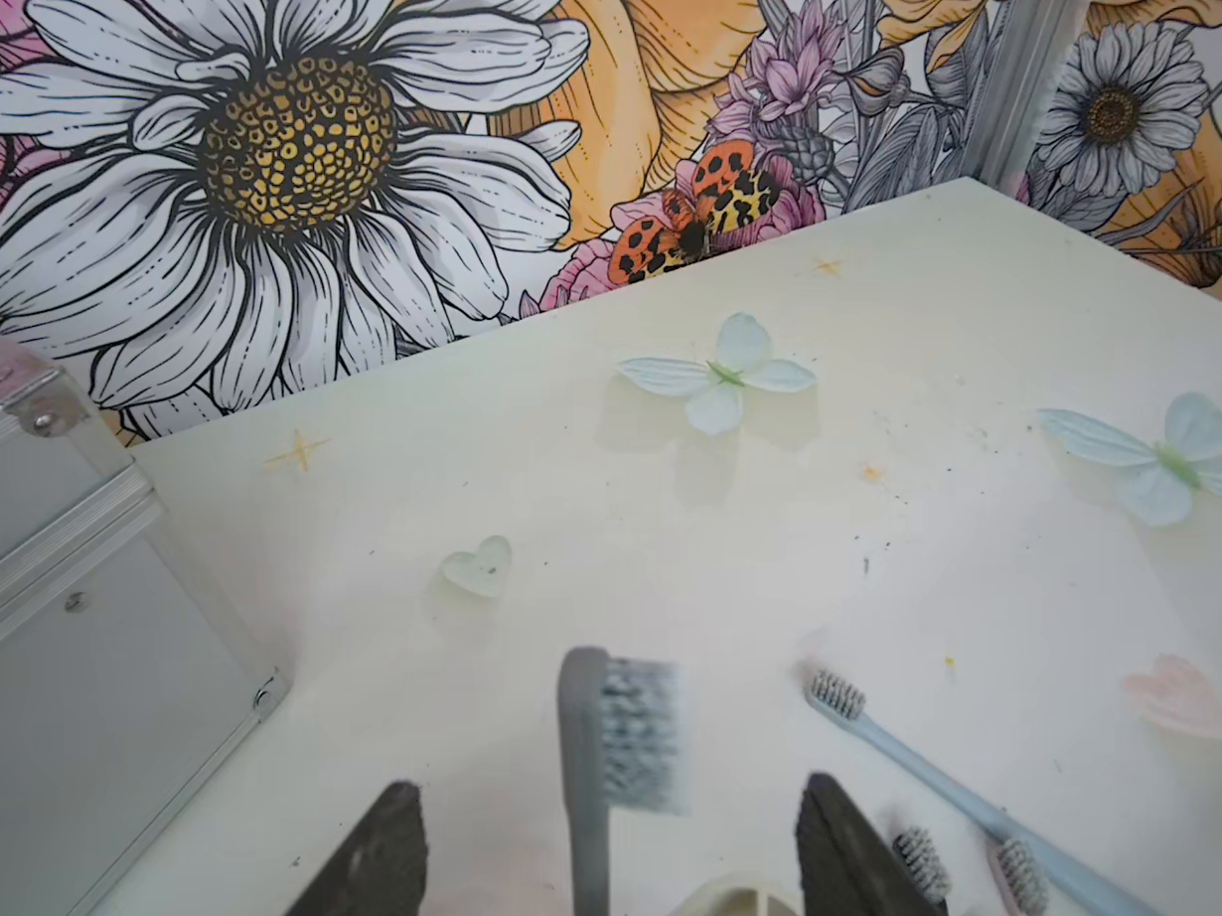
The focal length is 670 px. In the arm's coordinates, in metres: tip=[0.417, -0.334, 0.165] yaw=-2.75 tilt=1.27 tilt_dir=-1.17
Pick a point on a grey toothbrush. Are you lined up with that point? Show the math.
Grey toothbrush: pixel (580, 888)
Going straight down, the gripper lands at: (617, 820)
Gap right in the picture ~ -0.006 m
Gap up in the picture ~ -0.008 m
Picture right, in the arm's axes = (cos(yaw), sin(yaw)) = (cos(-2.75), sin(-2.75)) = (-0.924, -0.382)
Picture up, in the arm's axes = (-sin(yaw), cos(yaw)) = (0.382, -0.924)
Move = gap right * picture right + gap up * picture up = -0.006 * (-0.924, -0.382) + (-0.008) * (0.382, -0.924) = (0.002, 0.010) m
Target = tip + move = (0.417, -0.334) + (0.002, 0.010) = (0.419, -0.324) m
Length of the move = sqrt(0.002**2 + 0.010**2) = 0.010 m
Lined up (within 0.02 m)? 0.010 < 0.02, so yes
